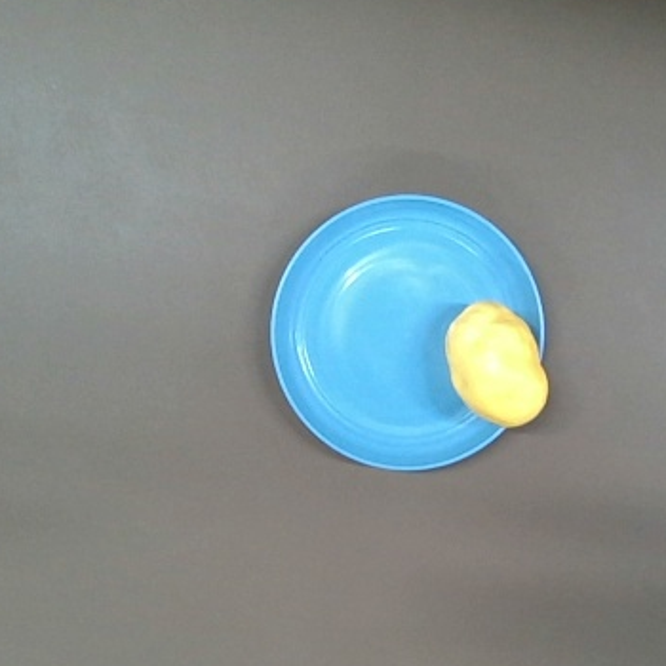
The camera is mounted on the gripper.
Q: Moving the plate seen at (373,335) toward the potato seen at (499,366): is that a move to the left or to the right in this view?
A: right
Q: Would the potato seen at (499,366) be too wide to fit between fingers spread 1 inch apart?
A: yes
